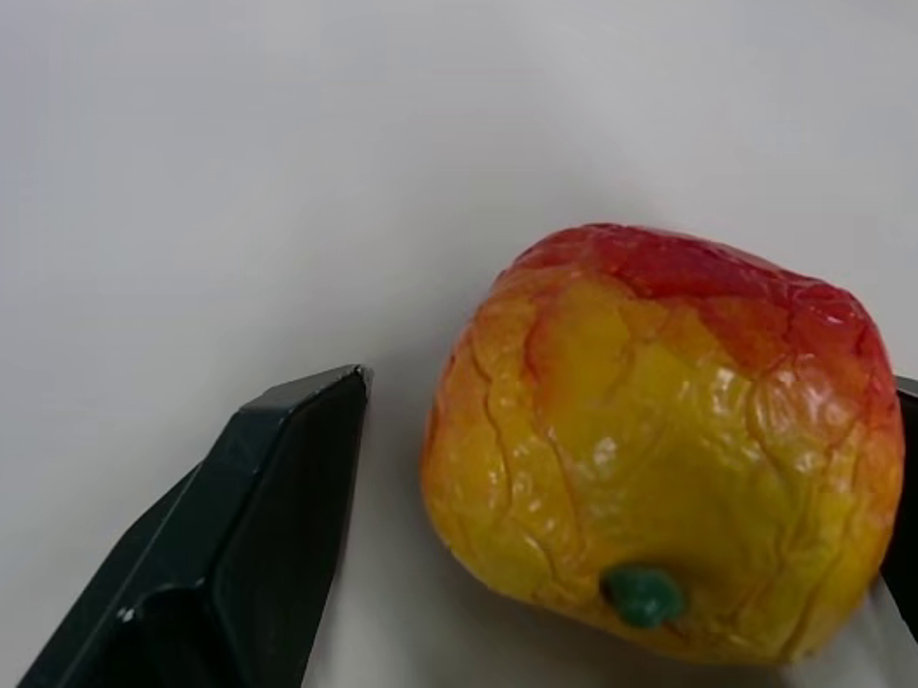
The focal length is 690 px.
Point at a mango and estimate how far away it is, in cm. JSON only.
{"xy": [666, 443], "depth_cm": 6.5}
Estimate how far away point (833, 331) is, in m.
0.07
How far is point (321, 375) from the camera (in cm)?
9.6
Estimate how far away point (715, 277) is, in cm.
7.4
